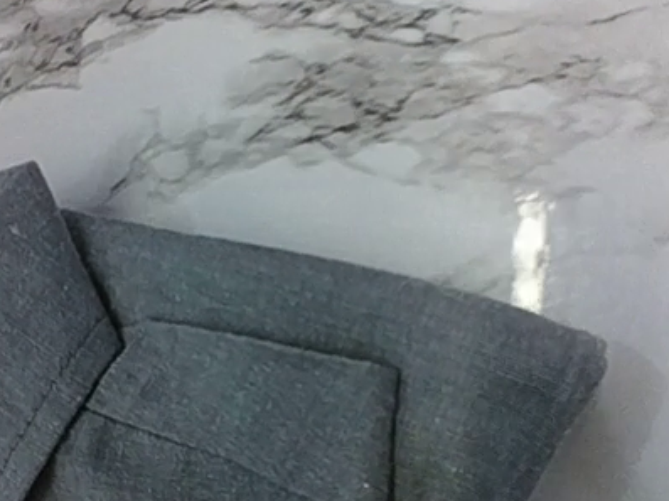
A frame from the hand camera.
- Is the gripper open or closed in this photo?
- No gripper is visible.
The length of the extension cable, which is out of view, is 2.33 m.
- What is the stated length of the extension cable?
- 2.33 m
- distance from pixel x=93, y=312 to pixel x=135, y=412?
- They're about 0.025 m apart.
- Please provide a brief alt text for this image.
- Stitched fabric item on a marble-patterned surface
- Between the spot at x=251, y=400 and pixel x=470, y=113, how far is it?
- roughly 0.070 m
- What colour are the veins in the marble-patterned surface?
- The veins are dark grey.
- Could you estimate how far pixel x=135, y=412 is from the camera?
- 0.109 m or so.
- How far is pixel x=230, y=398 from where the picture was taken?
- 0.106 m.
